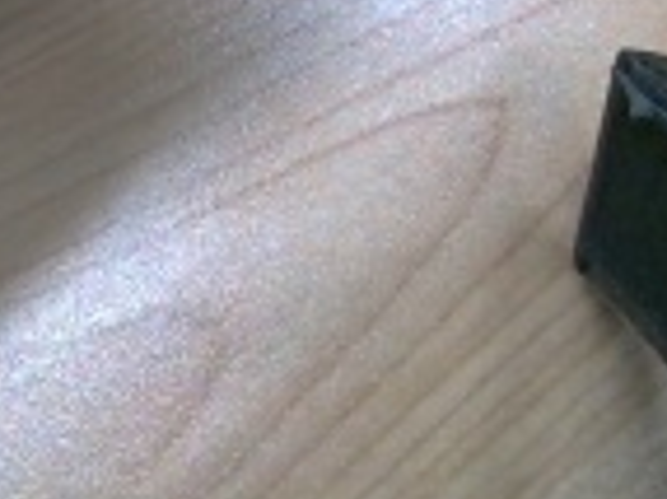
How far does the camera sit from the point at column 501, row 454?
11 centimetres
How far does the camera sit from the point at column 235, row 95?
11 centimetres
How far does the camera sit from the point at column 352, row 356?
11 centimetres
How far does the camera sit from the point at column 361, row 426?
11 centimetres
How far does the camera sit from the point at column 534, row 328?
12 centimetres
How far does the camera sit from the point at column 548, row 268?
12 centimetres
